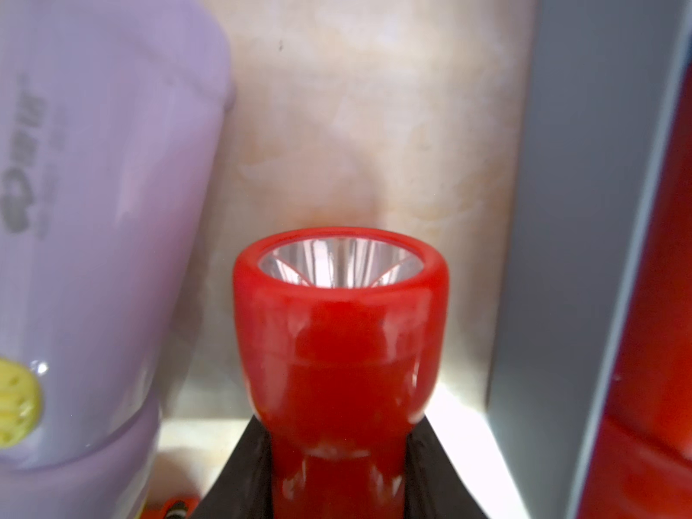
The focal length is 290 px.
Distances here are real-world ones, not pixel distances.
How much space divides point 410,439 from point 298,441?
24 millimetres

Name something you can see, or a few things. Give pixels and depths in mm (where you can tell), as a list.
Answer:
- red flashlight (340, 324)
- lilac flashlight (93, 180): 42 mm
- grey-blue tray (578, 225)
- bench (362, 112): 74 mm

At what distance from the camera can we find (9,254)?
0.137ft

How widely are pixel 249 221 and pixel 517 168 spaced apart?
0.074 metres

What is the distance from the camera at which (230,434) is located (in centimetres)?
9.6

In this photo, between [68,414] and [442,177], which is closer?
[68,414]

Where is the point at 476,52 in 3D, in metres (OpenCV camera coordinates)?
(0.032, -0.049, 0.073)

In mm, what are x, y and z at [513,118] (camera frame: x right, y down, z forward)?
(43, -35, 77)

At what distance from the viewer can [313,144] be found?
0.075 metres

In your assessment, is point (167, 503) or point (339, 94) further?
point (167, 503)

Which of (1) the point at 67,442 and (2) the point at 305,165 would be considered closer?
(1) the point at 67,442

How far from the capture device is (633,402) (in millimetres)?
71

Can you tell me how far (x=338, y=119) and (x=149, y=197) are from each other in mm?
48

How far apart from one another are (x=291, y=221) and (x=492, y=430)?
0.293 ft

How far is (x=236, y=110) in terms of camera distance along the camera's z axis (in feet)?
0.232

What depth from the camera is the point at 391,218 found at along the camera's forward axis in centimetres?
8.2

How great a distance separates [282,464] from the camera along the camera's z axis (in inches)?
2.42

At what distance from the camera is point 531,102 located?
2.87 inches
